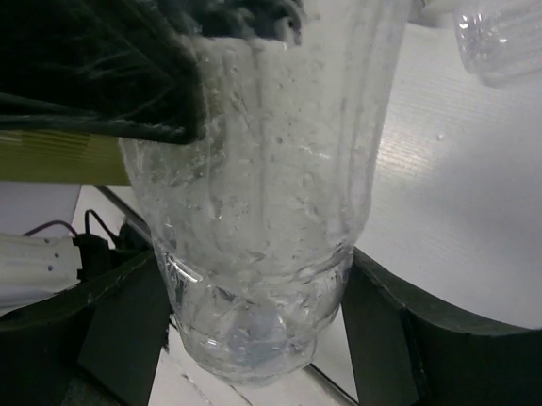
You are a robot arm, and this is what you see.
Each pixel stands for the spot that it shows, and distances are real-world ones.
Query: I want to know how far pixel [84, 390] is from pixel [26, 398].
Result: 15 mm.
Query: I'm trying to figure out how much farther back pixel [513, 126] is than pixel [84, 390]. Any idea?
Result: 227 mm.
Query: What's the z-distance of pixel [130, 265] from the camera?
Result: 112 mm.
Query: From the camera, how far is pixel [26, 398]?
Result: 62 mm.
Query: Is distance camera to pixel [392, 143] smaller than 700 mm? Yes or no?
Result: Yes.
